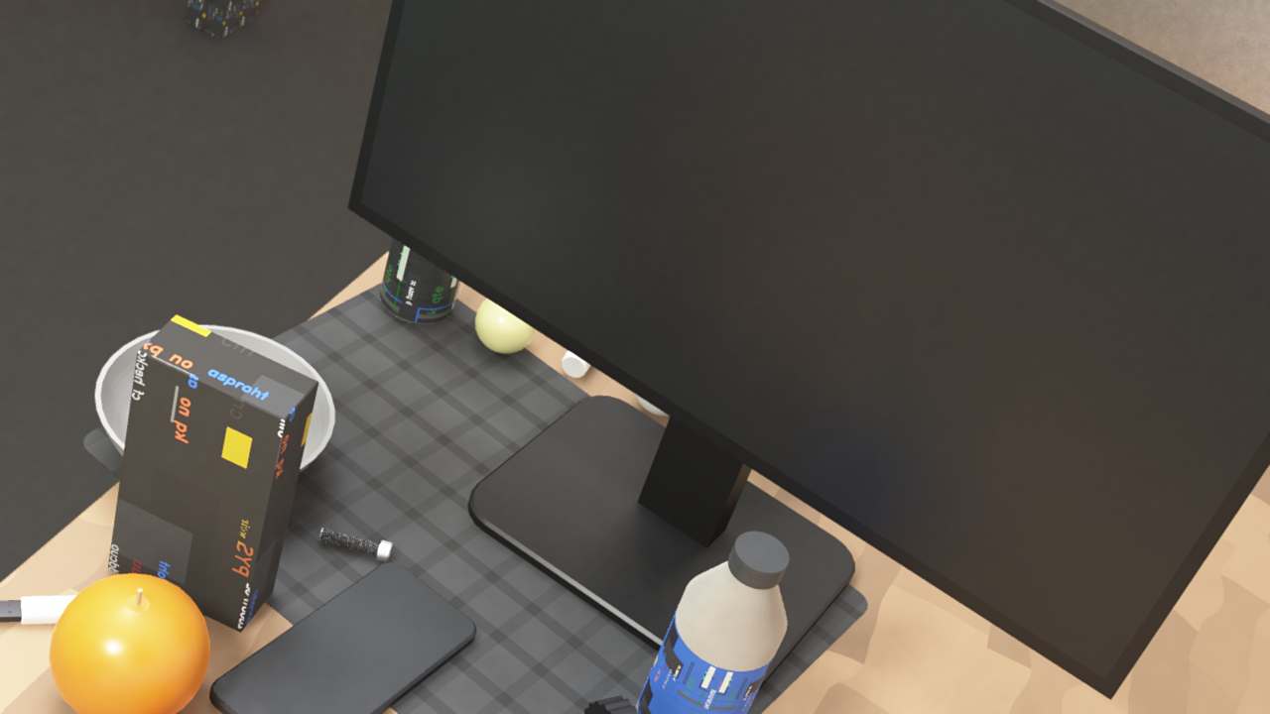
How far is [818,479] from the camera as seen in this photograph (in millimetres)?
1087

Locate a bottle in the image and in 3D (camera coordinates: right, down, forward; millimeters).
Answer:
(721,635), at (46, 148, 975)

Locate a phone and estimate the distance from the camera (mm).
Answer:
(350, 652), 1033 mm

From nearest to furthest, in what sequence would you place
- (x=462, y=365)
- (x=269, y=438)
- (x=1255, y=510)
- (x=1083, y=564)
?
(x=269, y=438) → (x=1083, y=564) → (x=462, y=365) → (x=1255, y=510)

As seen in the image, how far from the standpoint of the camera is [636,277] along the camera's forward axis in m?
1.094

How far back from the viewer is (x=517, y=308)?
3.798 feet

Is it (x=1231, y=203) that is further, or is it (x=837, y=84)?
(x=837, y=84)

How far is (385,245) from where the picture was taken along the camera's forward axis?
9.528 ft

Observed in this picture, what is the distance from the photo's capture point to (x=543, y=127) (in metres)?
1.083

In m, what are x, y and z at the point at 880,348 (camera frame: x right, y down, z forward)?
(0.137, -0.005, 1.023)

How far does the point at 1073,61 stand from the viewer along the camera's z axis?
89.1 cm

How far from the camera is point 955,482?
1.035 meters

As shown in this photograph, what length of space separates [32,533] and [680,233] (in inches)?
57.52

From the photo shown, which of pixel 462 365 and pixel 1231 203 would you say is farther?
pixel 462 365

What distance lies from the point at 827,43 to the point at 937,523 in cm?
28.6

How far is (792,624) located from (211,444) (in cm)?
38.7

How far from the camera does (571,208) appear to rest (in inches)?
43.24

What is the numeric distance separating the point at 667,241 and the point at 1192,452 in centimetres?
31.8

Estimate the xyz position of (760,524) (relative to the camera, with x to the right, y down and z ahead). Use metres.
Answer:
(0.082, 0.110, 1.204)
